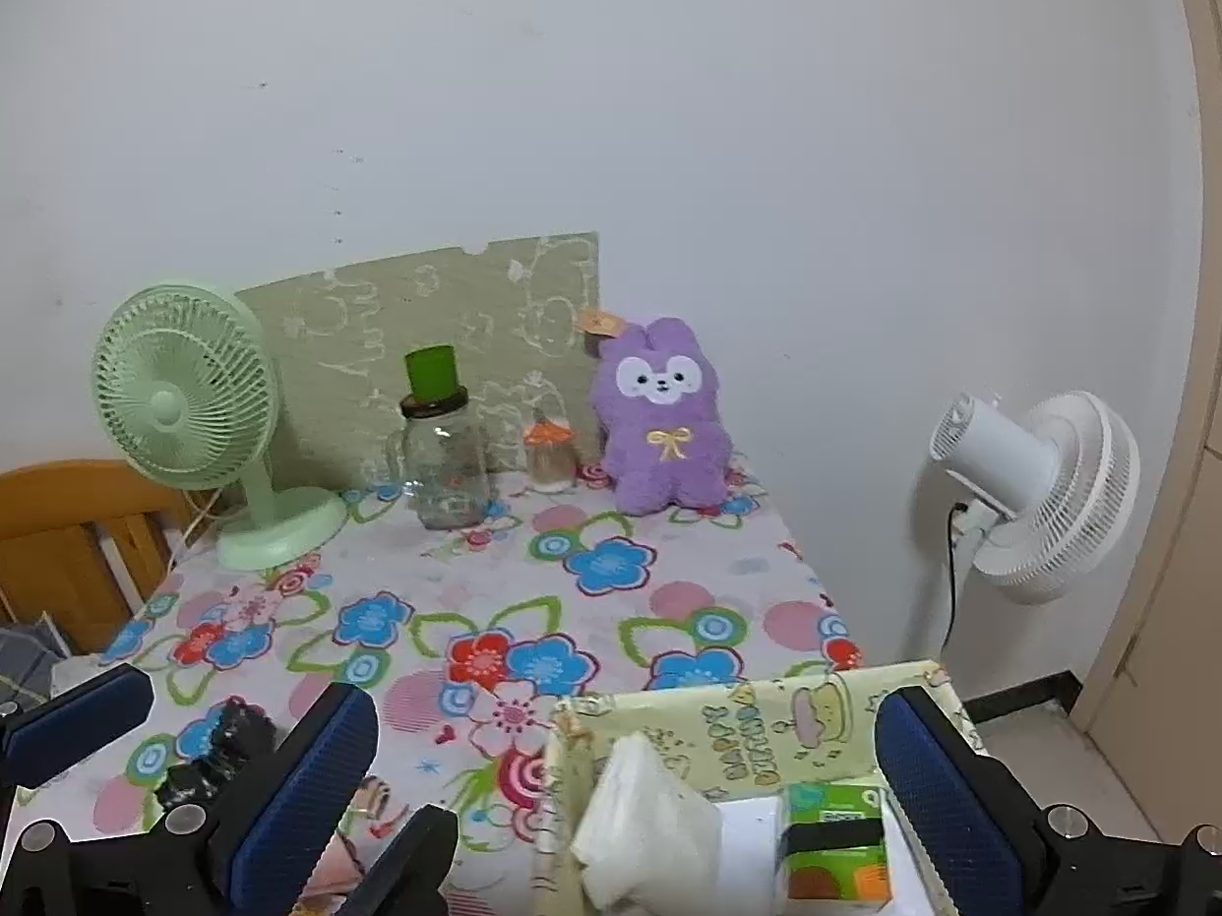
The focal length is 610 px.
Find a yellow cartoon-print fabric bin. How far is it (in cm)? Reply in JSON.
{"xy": [747, 738], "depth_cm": 28.0}
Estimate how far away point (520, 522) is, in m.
0.63
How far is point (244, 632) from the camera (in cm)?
47.8
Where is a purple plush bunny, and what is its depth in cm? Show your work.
Position in the image: (654, 392)
Edge pixels: (603, 425), (717, 407)
Size in pixels = sqrt((717 - 603)^2 + (425 - 407)^2) = 115 px
Physical size ≈ 12.2 cm
Distance = focal length * physical size / size in pixels = 610 * 12.2 / 115 = 64.7 cm
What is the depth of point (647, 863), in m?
0.22
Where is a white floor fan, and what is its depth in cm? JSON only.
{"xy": [1053, 476], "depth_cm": 59.7}
